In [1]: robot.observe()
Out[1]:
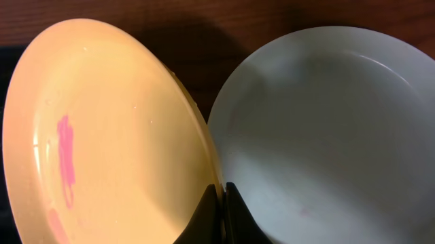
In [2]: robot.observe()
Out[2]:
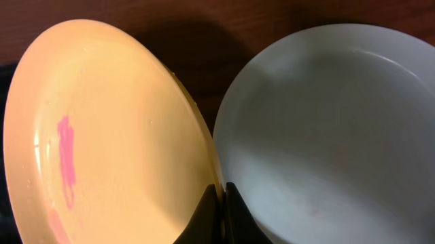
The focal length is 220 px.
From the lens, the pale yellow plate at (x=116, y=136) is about 14.1 cm away.
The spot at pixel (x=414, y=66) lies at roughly 15.6 cm from the camera.
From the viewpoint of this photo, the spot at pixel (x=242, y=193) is 17.1 cm away.
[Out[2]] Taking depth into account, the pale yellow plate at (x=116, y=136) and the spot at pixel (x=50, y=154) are 6.7 cm apart.
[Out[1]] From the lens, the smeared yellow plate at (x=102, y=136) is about 14.6 cm away.
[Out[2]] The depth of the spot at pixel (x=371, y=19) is 17.4 cm.
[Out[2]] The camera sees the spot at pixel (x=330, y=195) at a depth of 16.2 cm.
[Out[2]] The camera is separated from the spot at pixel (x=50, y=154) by 16.4 cm.
